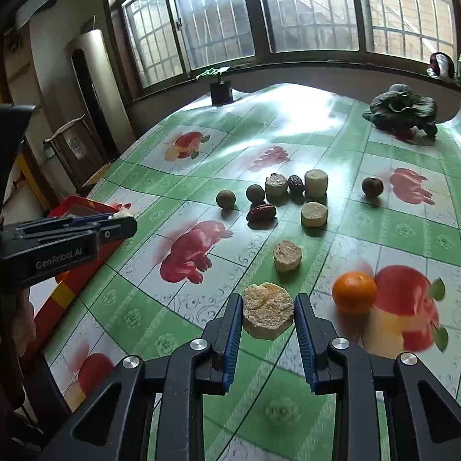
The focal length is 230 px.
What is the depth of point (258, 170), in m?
0.321
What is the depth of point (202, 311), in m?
0.180
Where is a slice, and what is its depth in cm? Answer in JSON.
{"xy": [267, 301], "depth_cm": 11.6}
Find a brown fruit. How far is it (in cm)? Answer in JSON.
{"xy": [263, 212], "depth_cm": 23.7}
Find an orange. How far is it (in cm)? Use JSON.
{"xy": [353, 288], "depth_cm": 14.6}
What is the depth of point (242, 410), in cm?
12.2
